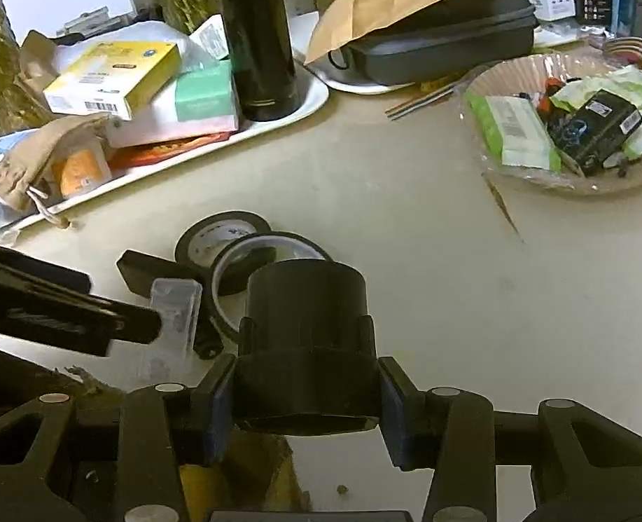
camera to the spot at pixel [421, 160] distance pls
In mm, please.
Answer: 453 millimetres
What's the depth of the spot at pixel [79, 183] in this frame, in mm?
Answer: 445 millimetres
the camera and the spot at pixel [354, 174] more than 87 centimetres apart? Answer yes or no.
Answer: No
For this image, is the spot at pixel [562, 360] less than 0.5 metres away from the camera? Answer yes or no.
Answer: Yes
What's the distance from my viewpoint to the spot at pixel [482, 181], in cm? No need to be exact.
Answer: 42 centimetres
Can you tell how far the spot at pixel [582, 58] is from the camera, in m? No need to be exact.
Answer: 0.49 metres
